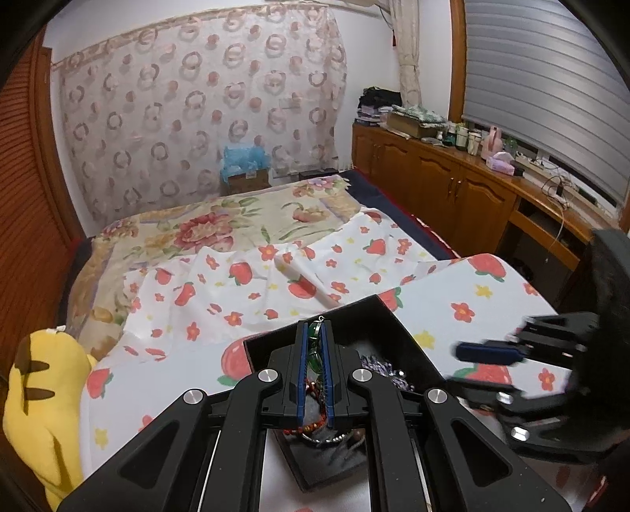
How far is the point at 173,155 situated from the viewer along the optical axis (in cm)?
145.4

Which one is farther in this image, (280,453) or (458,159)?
(458,159)

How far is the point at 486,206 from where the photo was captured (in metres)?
1.045

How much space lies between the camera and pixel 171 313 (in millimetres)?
535

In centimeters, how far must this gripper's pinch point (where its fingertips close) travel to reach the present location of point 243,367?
13.4

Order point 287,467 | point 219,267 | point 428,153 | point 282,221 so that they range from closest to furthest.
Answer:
point 287,467 → point 219,267 → point 282,221 → point 428,153

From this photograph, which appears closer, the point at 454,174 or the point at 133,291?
the point at 133,291

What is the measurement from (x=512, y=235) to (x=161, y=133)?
2.407 metres

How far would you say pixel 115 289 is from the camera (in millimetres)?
617

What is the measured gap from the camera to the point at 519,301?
0.276 m

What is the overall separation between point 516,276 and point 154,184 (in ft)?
6.897

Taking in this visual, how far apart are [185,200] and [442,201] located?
1891mm

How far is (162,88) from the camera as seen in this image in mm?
1089

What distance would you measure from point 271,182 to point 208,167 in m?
0.554

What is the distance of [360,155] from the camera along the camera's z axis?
1997mm

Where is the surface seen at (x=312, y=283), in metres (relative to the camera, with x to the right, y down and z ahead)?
(-0.007, 0.041, 0.633)

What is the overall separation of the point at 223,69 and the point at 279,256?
1.596m

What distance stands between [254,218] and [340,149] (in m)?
1.407

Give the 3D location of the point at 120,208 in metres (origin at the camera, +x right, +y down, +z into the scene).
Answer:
(-1.573, -0.485, 1.453)

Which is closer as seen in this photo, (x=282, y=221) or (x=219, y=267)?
(x=219, y=267)

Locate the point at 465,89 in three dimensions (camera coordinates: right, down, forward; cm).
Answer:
(114.0, -134.7, 117.9)

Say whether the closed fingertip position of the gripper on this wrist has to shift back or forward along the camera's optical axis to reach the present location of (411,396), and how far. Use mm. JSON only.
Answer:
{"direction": "back", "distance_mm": 59}

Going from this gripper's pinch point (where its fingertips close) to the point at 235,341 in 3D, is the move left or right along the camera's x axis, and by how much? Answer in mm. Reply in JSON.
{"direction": "left", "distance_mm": 86}

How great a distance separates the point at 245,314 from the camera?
1.947 ft

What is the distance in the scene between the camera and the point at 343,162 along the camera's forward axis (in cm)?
209.7

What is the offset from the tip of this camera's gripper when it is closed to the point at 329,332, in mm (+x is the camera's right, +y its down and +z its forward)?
(7, -5, -20)

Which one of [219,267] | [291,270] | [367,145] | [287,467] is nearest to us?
[287,467]
